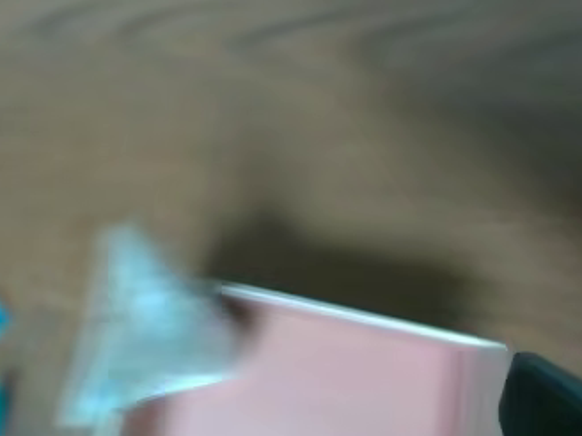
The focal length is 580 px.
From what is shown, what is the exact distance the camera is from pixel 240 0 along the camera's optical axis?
0.488 metres

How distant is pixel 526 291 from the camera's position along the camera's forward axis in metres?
0.409

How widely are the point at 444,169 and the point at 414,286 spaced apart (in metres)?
0.089

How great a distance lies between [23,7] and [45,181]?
0.182 metres

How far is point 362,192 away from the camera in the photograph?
17.14 inches

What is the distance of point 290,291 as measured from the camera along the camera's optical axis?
42.1 centimetres

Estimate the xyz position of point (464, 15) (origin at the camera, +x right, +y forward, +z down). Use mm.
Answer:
(135, 467, -161)

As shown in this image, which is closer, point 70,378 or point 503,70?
point 70,378

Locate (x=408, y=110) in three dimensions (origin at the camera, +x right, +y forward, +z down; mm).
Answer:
(88, 449, -82)

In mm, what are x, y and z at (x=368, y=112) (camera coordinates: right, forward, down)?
(58, 452, -82)

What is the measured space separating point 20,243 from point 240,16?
0.870 ft

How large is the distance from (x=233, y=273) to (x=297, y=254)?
4.9 centimetres

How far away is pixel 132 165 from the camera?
0.456m

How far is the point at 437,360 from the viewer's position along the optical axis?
398mm

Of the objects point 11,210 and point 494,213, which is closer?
point 494,213

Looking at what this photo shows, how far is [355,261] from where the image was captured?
0.423 m

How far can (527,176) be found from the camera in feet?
1.407

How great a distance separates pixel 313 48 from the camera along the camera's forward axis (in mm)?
470

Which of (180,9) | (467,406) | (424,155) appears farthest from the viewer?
(180,9)

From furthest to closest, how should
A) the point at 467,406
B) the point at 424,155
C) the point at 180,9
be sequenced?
the point at 180,9
the point at 424,155
the point at 467,406

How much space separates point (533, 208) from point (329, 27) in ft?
0.683

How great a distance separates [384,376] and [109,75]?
0.327 m

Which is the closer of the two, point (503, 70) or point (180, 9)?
point (503, 70)
